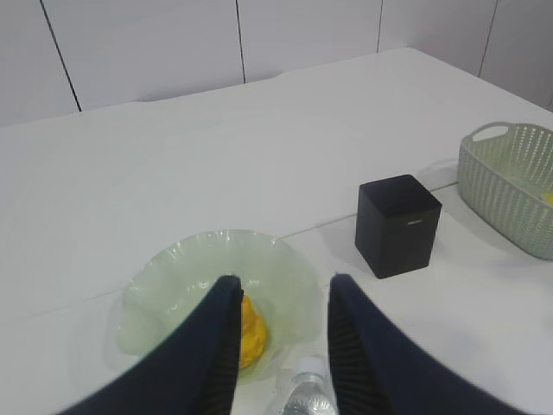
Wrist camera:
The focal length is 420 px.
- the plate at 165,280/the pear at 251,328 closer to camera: the pear
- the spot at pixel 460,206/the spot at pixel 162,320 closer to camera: the spot at pixel 162,320
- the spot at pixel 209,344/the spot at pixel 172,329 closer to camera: the spot at pixel 209,344
